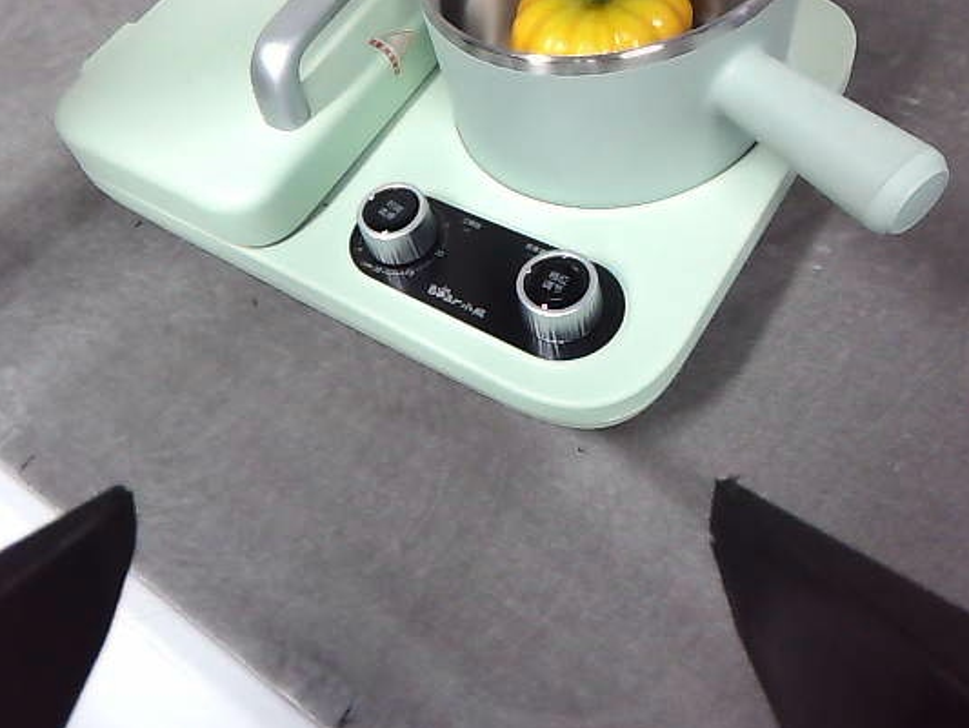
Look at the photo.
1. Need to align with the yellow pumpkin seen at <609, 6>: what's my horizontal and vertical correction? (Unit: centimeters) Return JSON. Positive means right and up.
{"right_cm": 8.2, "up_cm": 6.8}
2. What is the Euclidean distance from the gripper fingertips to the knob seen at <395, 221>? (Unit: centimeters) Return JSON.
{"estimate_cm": 25.1}
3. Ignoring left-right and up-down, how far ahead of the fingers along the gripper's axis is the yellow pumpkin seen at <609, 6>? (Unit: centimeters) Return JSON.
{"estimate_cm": 27.5}
